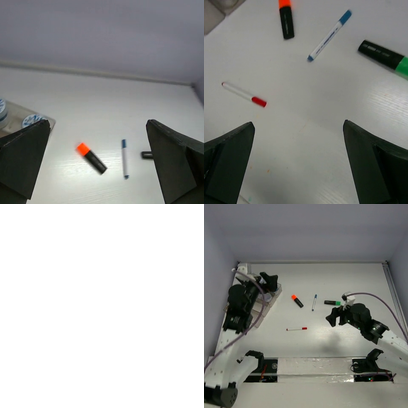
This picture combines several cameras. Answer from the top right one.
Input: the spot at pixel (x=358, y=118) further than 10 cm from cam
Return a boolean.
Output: true
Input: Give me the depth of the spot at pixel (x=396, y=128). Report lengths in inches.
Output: approx. 10.2 in
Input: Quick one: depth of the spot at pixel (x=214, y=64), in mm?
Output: approx. 404 mm
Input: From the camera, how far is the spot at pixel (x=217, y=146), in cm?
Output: approx. 9.0 cm
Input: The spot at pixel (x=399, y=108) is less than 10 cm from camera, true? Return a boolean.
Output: false
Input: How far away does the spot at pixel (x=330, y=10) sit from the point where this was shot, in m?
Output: approx. 0.343 m
